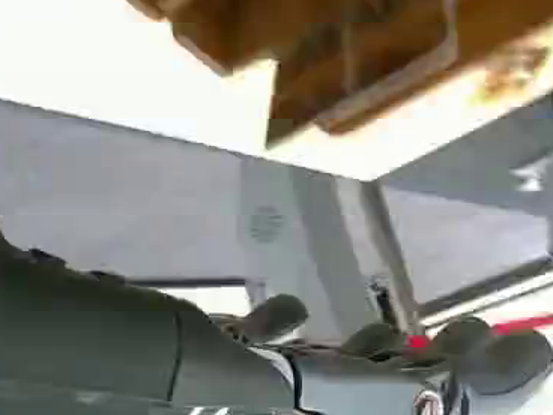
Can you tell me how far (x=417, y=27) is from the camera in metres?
0.158

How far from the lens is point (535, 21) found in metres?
0.170

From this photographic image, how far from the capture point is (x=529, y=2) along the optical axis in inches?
6.74

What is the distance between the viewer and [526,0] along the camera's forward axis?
17.2 cm

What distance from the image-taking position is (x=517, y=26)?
173 mm
